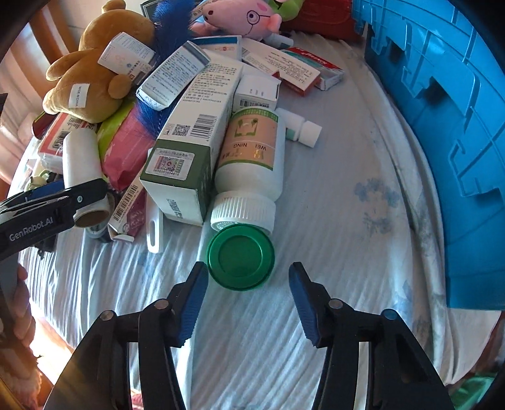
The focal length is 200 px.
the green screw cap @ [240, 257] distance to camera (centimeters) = 11.3
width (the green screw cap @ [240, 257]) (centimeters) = 4.0
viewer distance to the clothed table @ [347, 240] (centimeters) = 15.1
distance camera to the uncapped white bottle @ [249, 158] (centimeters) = 12.7
